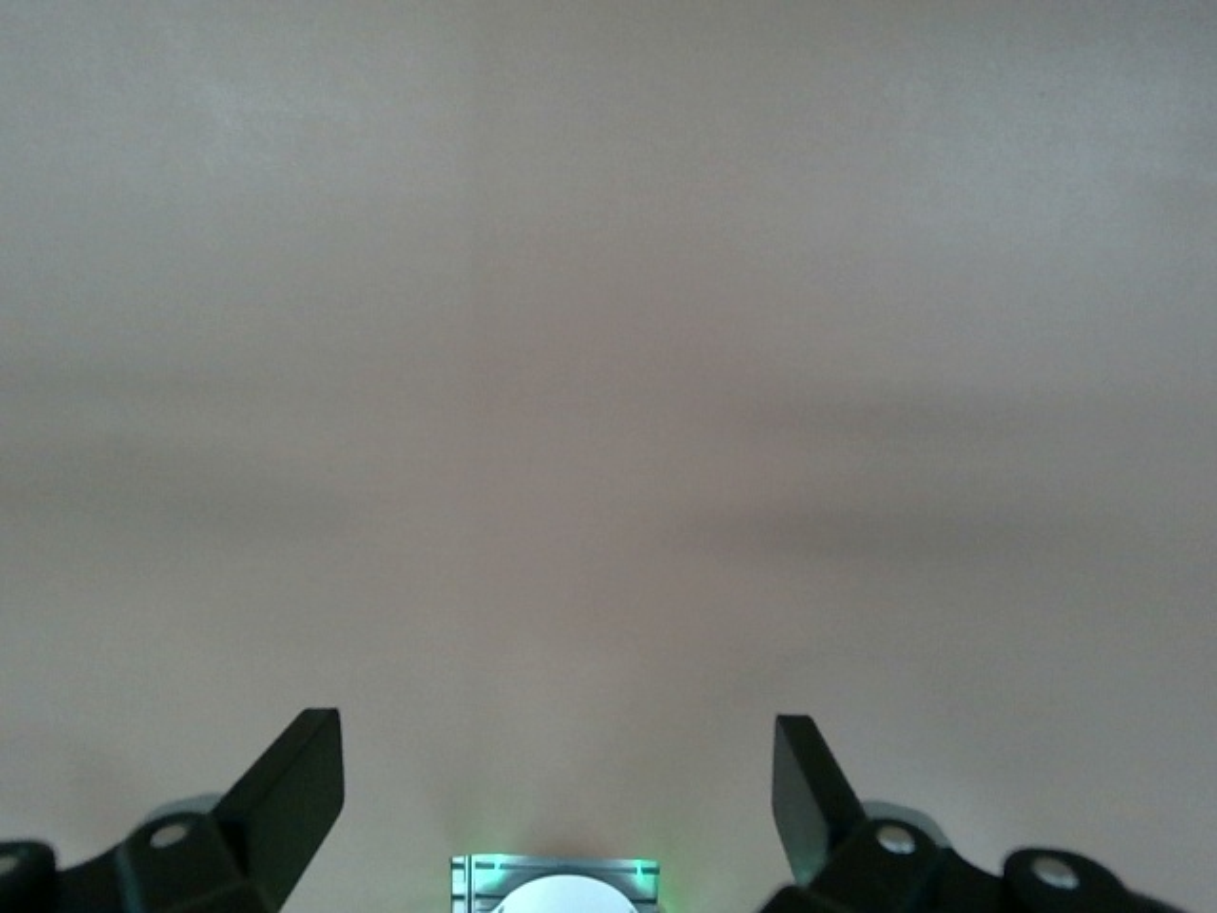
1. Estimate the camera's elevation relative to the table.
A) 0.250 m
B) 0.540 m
B
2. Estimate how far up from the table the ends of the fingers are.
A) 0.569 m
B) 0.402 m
B
